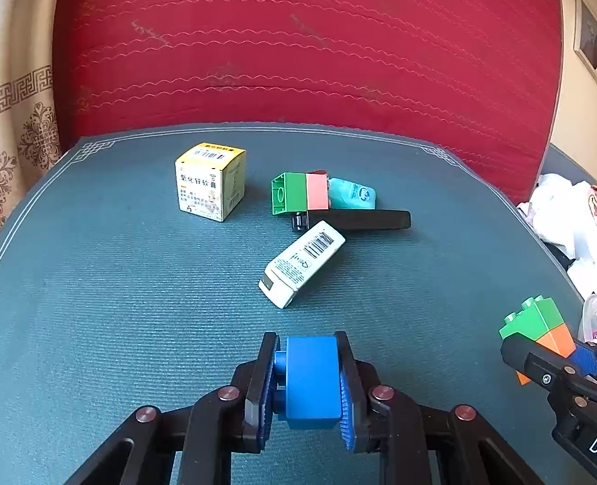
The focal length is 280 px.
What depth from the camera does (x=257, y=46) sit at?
17.19 inches

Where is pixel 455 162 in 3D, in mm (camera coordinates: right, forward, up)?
(323, 492, 174)

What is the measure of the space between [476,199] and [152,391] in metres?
0.459

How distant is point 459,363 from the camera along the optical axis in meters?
0.151

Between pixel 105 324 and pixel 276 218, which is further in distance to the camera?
pixel 276 218

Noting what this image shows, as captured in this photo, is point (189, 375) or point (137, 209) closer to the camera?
point (189, 375)

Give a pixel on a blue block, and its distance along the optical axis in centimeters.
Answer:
[311, 381], 8.4 centimeters

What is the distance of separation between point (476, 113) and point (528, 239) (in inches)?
20.40

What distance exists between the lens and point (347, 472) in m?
0.098

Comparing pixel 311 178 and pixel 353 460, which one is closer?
pixel 353 460

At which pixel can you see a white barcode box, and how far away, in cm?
(301, 264), 16.9 cm

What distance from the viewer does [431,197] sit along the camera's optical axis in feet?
1.089

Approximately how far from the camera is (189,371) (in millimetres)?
130

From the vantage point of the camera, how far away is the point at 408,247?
23.9 cm

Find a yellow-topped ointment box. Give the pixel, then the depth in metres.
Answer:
[210, 180], 0.202 metres

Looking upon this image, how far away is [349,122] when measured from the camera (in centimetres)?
57.0

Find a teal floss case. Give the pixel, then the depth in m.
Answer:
(351,192), 0.260 m

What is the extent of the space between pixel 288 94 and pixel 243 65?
0.111m

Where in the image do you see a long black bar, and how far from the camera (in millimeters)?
[361,219], 219 millimeters

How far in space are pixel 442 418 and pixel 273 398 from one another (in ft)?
0.183

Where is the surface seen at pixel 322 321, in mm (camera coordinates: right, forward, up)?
(15, 168, -49)

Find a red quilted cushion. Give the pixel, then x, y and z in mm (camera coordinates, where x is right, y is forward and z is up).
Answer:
(306, 51), at (15, 463, 390)

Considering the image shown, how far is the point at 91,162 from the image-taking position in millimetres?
313
